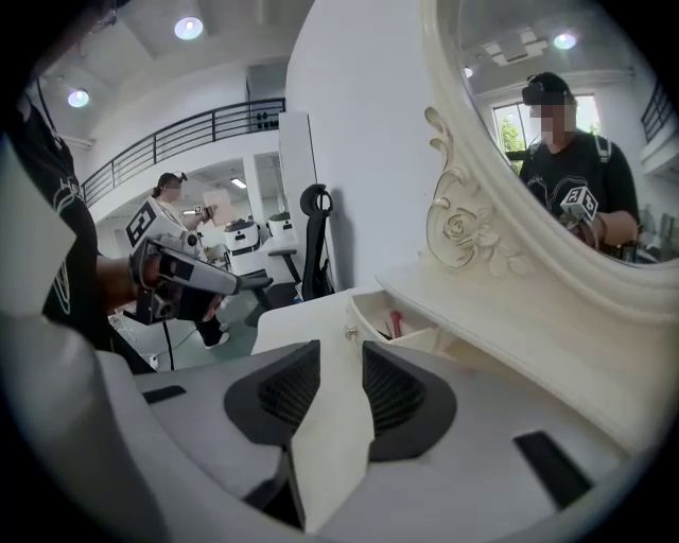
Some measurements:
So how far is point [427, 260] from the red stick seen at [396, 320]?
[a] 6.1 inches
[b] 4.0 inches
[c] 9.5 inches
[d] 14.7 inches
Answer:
a
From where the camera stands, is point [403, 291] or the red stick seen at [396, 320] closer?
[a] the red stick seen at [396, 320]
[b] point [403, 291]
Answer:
b
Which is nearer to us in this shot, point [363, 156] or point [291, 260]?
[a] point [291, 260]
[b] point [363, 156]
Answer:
b
